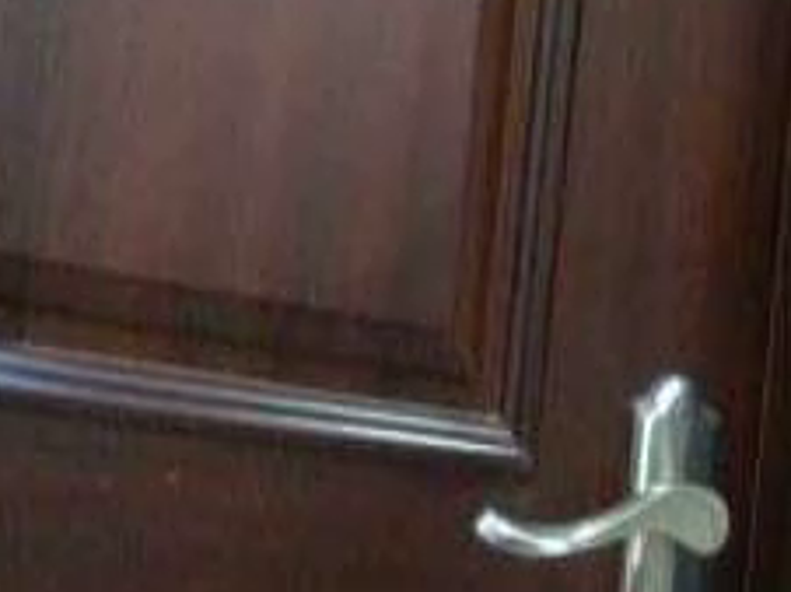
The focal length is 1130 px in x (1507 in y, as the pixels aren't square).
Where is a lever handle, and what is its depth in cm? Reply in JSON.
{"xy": [673, 509], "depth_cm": 50.1}
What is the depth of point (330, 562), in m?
0.486
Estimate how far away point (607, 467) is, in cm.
52.4
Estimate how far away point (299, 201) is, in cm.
48.5
